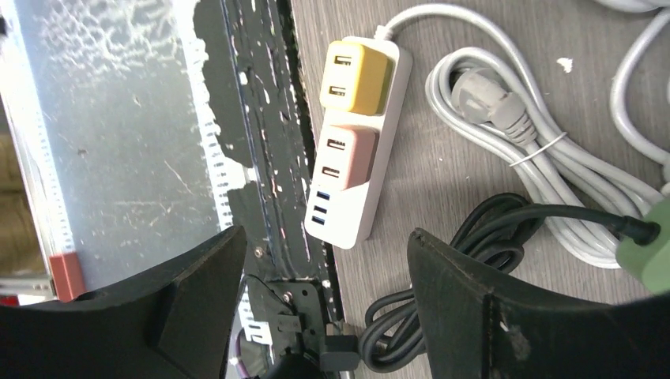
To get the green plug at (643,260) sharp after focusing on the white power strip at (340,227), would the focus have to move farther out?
No.
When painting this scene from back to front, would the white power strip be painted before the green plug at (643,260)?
Yes.
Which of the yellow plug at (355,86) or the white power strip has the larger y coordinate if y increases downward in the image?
The white power strip.
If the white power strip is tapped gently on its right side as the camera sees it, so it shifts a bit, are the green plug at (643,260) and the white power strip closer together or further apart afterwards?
Further apart.
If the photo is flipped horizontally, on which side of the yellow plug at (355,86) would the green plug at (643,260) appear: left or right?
Left.
